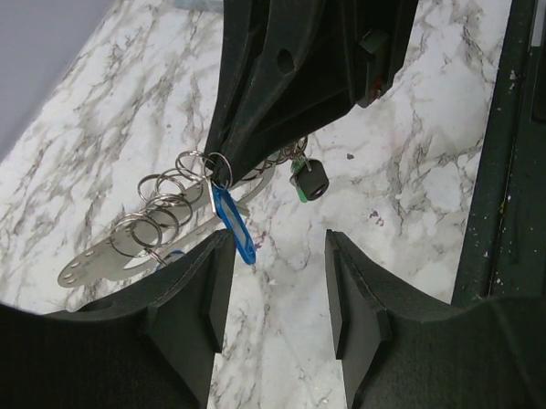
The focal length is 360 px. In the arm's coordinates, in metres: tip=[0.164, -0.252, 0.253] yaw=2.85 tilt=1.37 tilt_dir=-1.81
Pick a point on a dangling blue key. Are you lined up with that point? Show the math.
Dangling blue key: pixel (222, 201)
Going straight down, the gripper lands at: (351, 323)
Error right in the picture ≈ -0.035 m
Error up in the picture ≈ 0.028 m
Picture right, in the arm's axes = (cos(yaw), sin(yaw)) = (cos(2.85), sin(2.85)) = (-0.958, 0.287)
Picture up, in the arm's axes = (-sin(yaw), cos(yaw)) = (-0.287, -0.958)
Move = error right × picture right + error up × picture up = -0.035 × (-0.958, 0.287) + 0.028 × (-0.287, -0.958) = (0.025, -0.037) m
Target = tip + move = (0.164, -0.252) + (0.025, -0.037) = (0.189, -0.289) m
Distance to move = √(0.025² + (-0.037)²) = 0.045 m
Lined up (within 0.02 m)? 0.045 ≥ 0.02, so no
